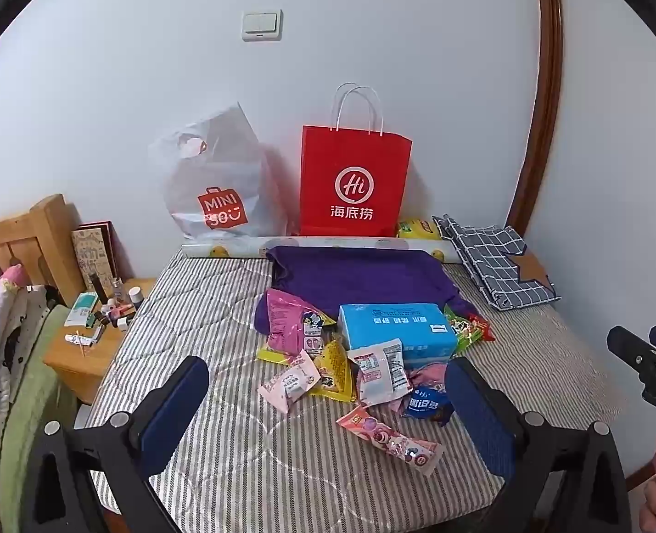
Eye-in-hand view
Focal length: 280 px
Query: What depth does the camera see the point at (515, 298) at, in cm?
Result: ~50.5 cm
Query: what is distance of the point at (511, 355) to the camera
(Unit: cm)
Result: ~39.7 cm
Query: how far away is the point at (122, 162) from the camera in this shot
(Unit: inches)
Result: ~22.5 in
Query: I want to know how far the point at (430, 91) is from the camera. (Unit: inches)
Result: ~22.4 in
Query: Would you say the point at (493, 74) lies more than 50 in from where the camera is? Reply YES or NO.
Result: NO
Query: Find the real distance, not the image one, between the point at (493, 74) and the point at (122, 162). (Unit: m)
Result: ~1.023 m
